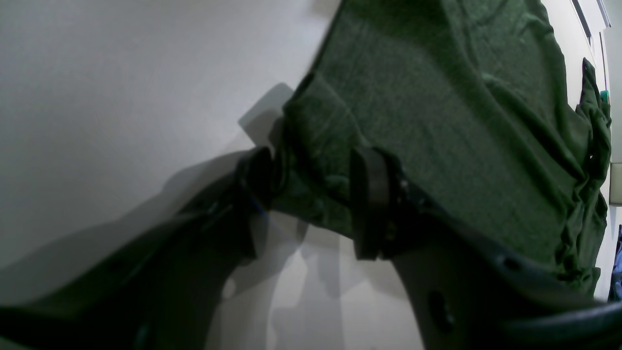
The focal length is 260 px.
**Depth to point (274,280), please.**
Around 4.9 inches.

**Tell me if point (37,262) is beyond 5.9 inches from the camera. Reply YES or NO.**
NO.

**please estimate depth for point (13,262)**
Around 3.1 inches.

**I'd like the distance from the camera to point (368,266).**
Around 6.0 inches.

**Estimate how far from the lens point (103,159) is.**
Around 3.5 inches.

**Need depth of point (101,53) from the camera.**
Around 3.4 inches.

